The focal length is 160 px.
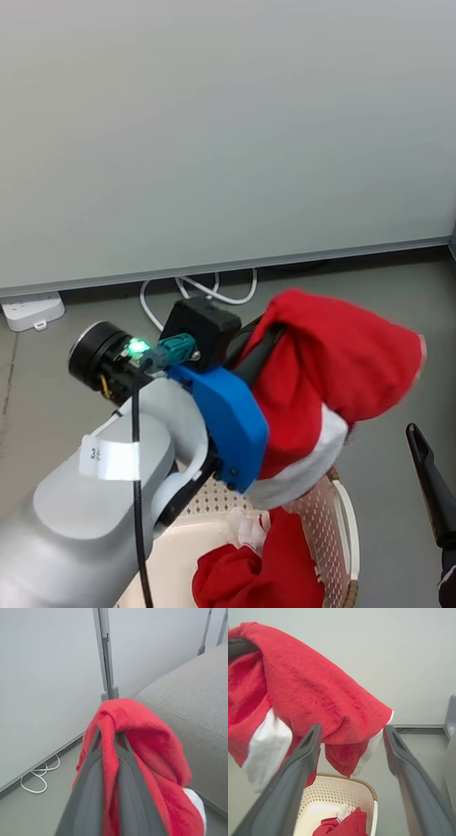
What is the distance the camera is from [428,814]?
50 mm

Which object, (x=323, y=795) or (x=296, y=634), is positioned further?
(x=296, y=634)

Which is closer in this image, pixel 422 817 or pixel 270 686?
pixel 422 817

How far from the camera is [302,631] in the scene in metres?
0.615

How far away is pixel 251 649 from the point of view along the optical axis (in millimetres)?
135

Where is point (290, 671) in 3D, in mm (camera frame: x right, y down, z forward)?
(-42, -41, 128)

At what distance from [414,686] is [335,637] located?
0.381 m

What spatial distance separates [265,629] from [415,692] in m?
0.641

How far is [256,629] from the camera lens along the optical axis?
129 mm

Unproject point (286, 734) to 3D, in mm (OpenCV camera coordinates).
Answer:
(-46, 10, 132)

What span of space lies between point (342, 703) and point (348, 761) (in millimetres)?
61

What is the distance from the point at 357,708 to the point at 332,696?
0.024m

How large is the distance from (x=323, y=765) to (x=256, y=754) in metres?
0.633

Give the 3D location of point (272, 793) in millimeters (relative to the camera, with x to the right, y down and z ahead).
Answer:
(-28, 29, 64)

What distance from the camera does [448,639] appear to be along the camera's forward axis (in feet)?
1.642

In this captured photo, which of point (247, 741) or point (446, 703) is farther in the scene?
point (446, 703)

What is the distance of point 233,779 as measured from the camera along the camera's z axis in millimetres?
765

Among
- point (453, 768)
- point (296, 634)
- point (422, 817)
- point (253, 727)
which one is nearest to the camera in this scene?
point (422, 817)

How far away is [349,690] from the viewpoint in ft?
0.433

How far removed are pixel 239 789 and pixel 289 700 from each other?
2.574 ft

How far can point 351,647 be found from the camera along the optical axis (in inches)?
23.70

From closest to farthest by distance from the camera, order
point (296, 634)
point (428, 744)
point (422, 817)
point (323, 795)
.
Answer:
point (422, 817) < point (323, 795) < point (296, 634) < point (428, 744)

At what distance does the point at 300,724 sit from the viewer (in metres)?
0.134
